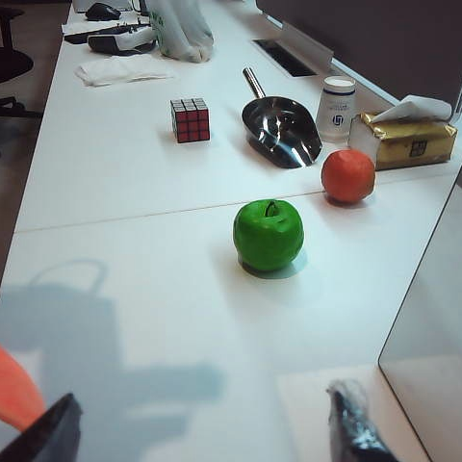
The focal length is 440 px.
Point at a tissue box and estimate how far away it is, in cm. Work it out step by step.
Position in the image: (393, 143)
Opposite edges: (350, 138), (451, 150)
Size in the image = √((451 - 350)² + (150 - 138)²) = 102 px
Real size ≈ 16.1 cm
Depth = focal length · real size / size in the image = 440 · 16.1 / 102 = 69.5 cm
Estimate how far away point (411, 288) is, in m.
0.335
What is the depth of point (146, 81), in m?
1.038
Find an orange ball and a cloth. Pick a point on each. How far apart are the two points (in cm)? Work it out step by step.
Orange ball: at (348, 170), depth ≈ 57.7 cm
Cloth: at (115, 69), depth ≈ 105.8 cm
Gap in the image plane ≈ 54.8 cm
Depth gap = 105.8 - 57.7 = 48.1 cm
Straight-line distance = √(gap in the image plane² + depth gap²) = √(54.8² + 48.1²) = 72.9 cm
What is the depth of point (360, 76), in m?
1.077
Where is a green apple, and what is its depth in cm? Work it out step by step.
Position in the image: (269, 236)
Opposite edges: (268, 199), (268, 270)
Size in the image = 270 - 199 = 71 px
Real size ≈ 7.9 cm
Depth = focal length · real size / size in the image = 440 · 7.9 / 71 = 49.0 cm
